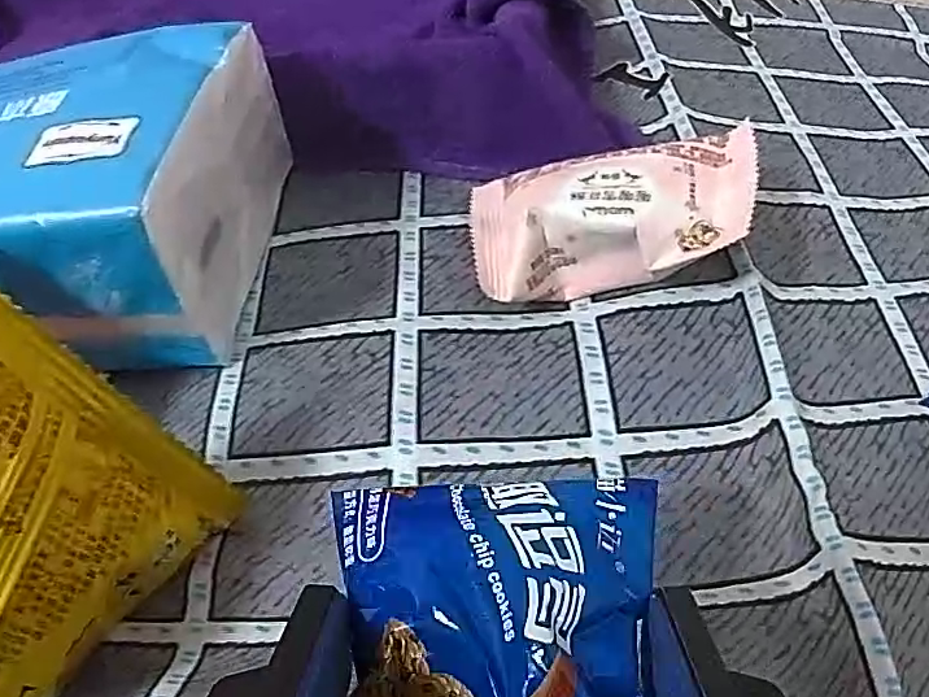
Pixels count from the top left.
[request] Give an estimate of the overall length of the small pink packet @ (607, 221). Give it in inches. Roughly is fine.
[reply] About 3 inches.
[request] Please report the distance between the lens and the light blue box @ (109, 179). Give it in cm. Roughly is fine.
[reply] 15 centimetres or so.
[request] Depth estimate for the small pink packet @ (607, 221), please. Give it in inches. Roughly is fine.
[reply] Close to 7 inches.
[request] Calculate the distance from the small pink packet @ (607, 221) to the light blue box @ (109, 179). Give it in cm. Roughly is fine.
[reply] 11 centimetres or so.
